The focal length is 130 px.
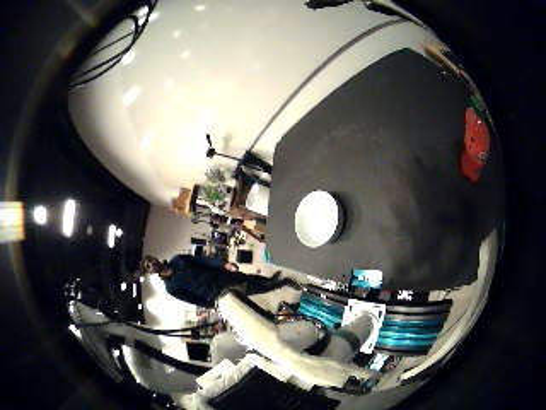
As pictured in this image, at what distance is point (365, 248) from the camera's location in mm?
298

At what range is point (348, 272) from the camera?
0.32 m

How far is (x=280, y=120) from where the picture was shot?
2.793 feet

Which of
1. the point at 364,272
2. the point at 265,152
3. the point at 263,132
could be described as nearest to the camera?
the point at 364,272

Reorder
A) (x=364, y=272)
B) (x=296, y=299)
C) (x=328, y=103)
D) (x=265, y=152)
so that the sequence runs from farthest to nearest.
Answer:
(x=296, y=299) > (x=265, y=152) > (x=328, y=103) > (x=364, y=272)

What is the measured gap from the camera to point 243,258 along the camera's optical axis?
2946 millimetres

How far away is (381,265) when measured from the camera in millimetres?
245

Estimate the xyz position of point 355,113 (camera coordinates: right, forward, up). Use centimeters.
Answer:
(34.8, 40.6, 36.3)

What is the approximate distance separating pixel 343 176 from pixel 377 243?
0.817ft

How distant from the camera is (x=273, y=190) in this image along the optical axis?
0.86m

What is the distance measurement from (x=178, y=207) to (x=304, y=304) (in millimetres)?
2451

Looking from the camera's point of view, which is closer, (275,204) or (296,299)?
(275,204)

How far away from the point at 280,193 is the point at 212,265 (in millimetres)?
1023

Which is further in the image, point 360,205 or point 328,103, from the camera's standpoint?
point 328,103

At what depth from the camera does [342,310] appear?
1.160ft

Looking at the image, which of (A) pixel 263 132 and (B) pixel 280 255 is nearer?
(B) pixel 280 255

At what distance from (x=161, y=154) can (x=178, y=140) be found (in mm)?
495

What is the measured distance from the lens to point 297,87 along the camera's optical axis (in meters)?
0.59

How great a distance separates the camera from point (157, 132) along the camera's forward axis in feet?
3.10

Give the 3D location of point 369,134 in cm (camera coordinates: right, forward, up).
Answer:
(34.1, 34.9, 23.6)

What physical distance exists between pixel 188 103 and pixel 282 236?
110.7 cm

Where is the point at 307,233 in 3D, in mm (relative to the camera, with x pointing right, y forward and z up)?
(144, 485, -116)

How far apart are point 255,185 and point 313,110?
975 millimetres
